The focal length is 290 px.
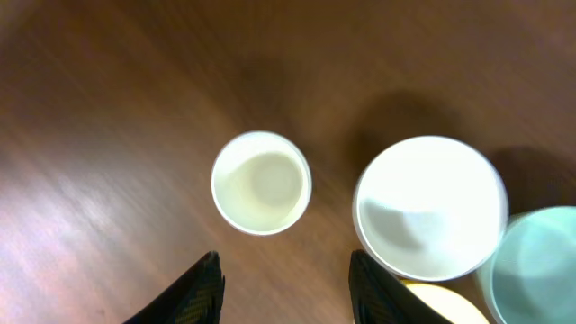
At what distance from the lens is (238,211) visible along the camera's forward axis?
25.1 cm

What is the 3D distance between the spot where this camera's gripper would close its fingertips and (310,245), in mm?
211

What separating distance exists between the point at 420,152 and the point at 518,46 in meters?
0.156

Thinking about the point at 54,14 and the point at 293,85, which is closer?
the point at 293,85

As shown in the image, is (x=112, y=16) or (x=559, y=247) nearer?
(x=559, y=247)

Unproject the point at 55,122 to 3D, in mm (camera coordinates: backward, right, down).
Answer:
(-337, -273, -46)

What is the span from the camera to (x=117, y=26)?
33.7 centimetres

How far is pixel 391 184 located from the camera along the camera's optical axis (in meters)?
0.292

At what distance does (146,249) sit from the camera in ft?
1.035

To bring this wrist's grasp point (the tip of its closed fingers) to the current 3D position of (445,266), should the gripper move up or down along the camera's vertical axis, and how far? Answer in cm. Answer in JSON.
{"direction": "down", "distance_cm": 5.6}

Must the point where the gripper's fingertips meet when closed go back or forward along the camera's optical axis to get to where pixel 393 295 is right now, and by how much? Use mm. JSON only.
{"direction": "back", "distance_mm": 31}

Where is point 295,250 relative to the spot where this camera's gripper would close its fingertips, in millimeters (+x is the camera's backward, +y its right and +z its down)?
(-204, 7, 56)

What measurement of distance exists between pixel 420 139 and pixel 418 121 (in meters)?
0.058

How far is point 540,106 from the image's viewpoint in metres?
0.285

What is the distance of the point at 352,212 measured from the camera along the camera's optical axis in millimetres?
290

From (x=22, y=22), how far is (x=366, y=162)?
1.437ft

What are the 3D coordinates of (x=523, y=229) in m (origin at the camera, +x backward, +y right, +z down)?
(-0.277, 0.224, 0.065)

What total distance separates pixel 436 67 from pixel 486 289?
0.694 feet

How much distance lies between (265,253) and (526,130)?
0.288m

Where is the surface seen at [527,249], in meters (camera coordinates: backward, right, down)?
(-0.276, 0.228, 0.083)

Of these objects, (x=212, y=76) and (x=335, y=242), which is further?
(x=212, y=76)

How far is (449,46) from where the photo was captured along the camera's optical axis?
11.71 inches

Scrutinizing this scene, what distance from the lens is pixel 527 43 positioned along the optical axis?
29.0 centimetres

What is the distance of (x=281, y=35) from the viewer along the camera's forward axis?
0.316m

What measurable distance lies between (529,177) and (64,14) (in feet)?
1.778
